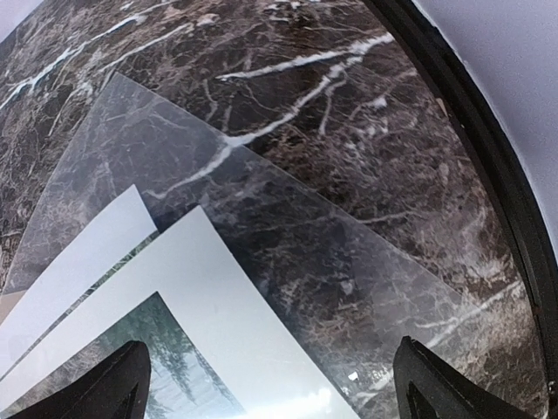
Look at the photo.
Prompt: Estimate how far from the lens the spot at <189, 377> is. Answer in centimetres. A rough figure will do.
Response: 15 cm

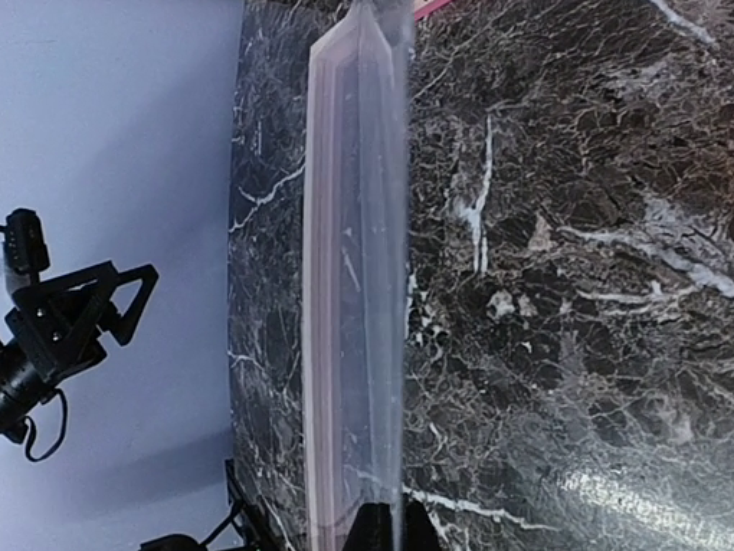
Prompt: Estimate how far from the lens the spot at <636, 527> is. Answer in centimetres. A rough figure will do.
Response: 14 cm

